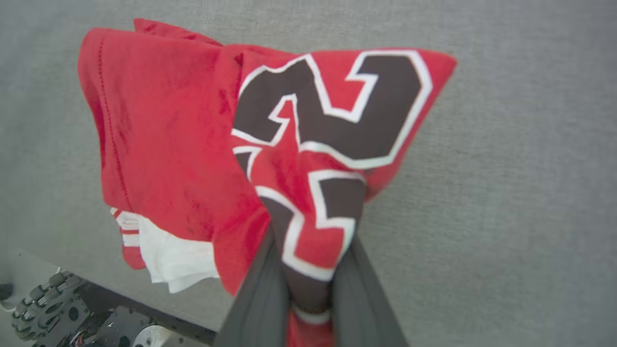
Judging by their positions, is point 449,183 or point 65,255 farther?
point 65,255

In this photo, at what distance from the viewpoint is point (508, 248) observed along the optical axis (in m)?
0.14

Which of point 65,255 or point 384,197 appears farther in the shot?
point 65,255

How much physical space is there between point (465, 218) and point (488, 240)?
0.02 meters

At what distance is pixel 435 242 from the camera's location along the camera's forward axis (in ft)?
0.48

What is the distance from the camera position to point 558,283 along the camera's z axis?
135mm

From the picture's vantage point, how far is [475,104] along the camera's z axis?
15.2cm

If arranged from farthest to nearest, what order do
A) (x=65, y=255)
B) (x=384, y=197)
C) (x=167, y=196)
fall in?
1. (x=65, y=255)
2. (x=384, y=197)
3. (x=167, y=196)

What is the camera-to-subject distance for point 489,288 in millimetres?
141

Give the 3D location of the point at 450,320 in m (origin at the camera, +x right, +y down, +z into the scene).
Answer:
(0.091, 0.095, 0.143)

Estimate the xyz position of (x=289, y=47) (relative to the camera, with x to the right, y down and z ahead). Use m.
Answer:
(-0.013, -0.093, 0.177)

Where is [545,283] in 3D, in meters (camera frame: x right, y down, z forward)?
(0.148, 0.070, 0.136)

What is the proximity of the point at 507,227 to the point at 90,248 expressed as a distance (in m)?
0.32

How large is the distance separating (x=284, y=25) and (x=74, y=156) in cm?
21.5

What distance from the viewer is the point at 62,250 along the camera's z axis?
200 millimetres

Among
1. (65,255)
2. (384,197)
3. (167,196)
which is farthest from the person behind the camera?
(65,255)

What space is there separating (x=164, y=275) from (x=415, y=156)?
0.568 ft

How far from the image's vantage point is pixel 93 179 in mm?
195

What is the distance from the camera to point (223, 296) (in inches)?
6.74

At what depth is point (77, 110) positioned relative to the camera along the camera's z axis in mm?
203

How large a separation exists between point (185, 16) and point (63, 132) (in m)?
0.15

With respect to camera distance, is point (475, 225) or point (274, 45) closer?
point (475, 225)

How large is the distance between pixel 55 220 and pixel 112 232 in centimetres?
6.8
